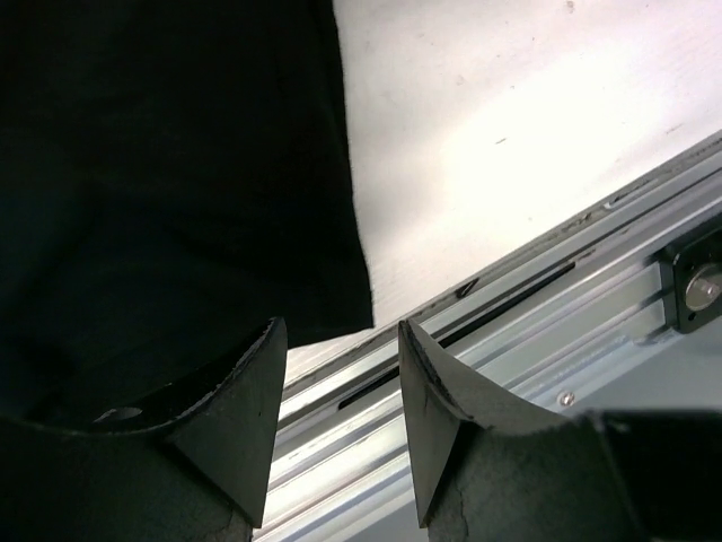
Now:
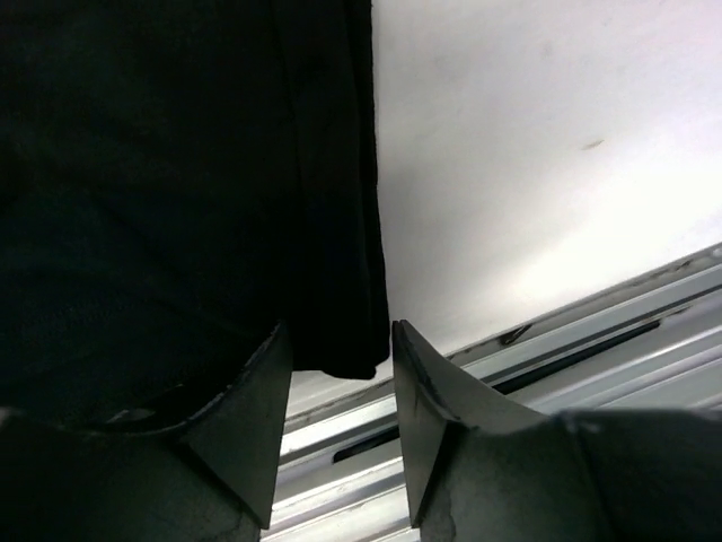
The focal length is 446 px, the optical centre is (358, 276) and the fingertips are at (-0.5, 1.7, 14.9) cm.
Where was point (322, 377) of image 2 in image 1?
[321, 342]
